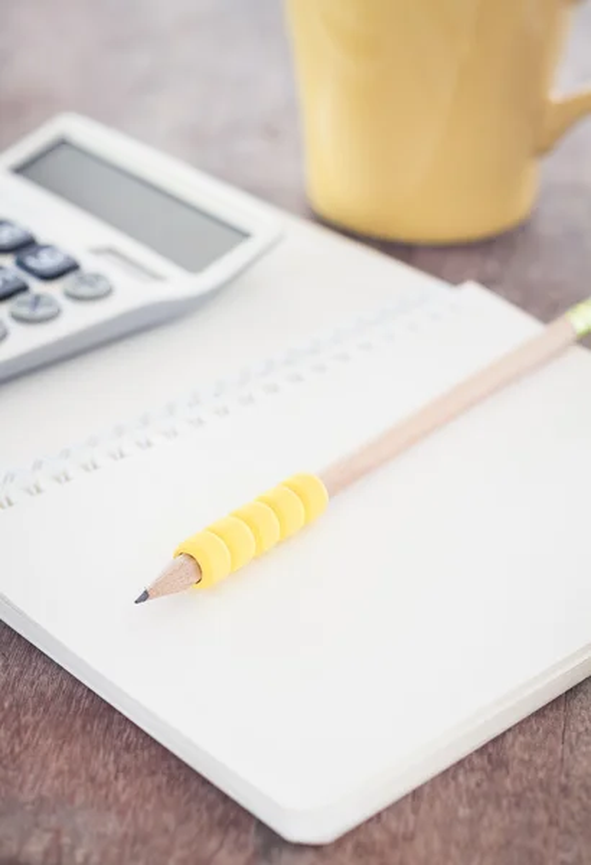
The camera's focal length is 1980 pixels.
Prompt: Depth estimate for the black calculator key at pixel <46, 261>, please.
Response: It's 54.3 cm away.

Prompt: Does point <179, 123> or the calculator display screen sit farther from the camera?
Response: Point <179, 123> is further away.

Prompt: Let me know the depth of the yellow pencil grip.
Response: Close to 45.4 cm.

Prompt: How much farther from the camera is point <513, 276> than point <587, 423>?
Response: Close to 8.0 cm.

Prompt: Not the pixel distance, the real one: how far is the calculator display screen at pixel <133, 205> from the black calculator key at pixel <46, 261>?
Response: roughly 4.7 cm

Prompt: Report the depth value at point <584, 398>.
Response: About 52.0 cm.

